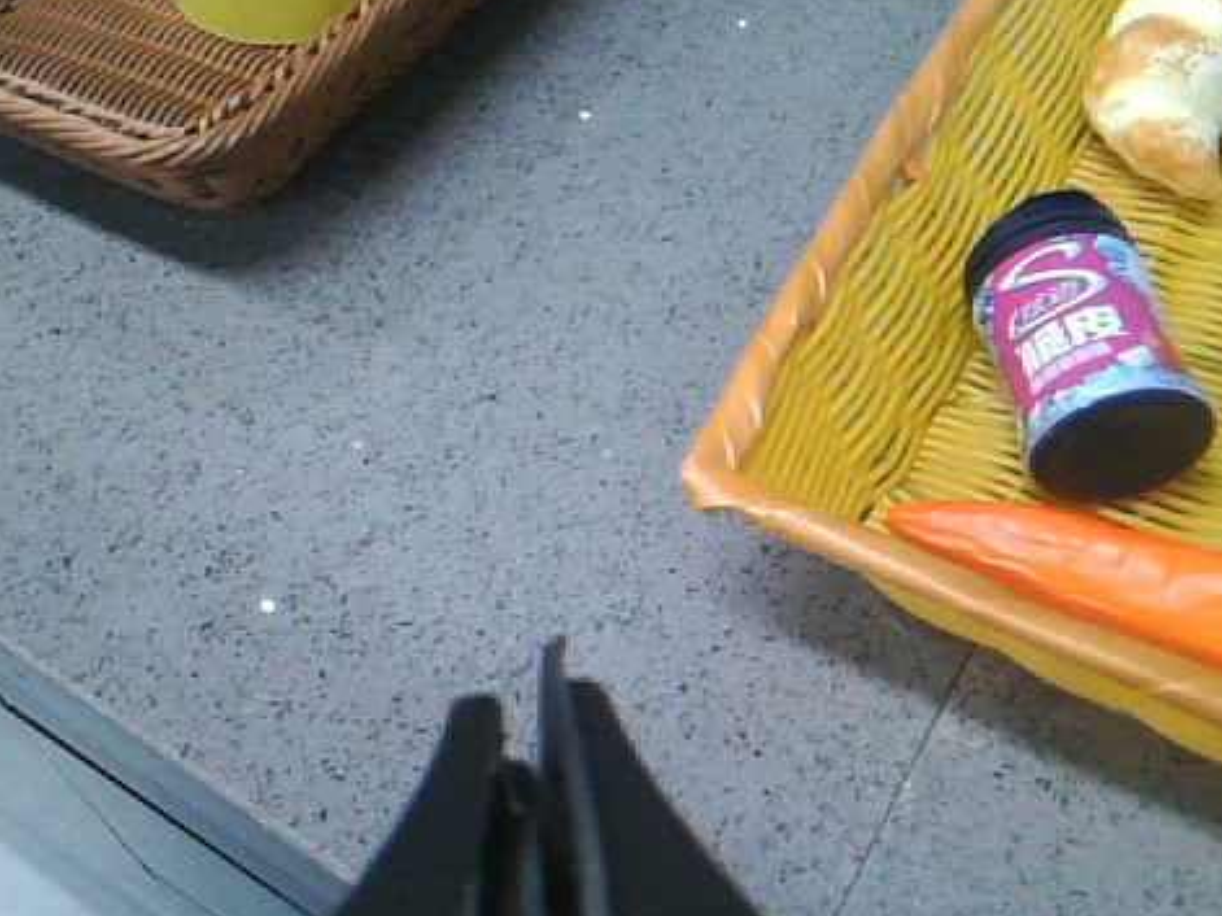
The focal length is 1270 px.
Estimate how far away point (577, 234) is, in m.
0.462
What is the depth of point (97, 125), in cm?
41.8
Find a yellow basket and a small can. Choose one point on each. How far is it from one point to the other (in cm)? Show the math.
Yellow basket: at (865, 403), depth ≈ 36.0 cm
Small can: at (1114, 411), depth ≈ 32.8 cm
Gap in the image plane ≈ 5.4 cm
Depth gap = 36.0 - 32.8 = 3.2 cm
Straight-line distance = √(gap in the image plane² + depth gap²) = √(5.4² + 3.2²) = 6.3 cm
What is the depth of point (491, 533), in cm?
38.4
